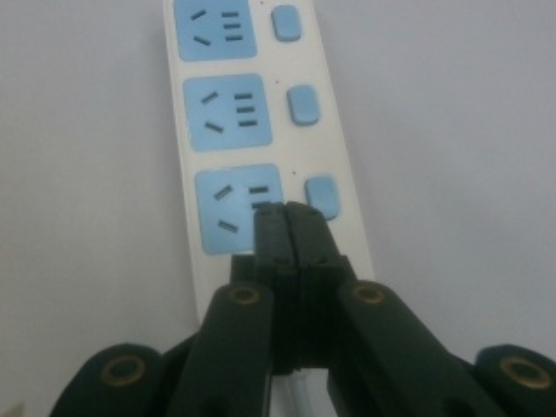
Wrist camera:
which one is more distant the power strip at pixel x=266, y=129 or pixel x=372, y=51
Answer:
Pixel x=372, y=51
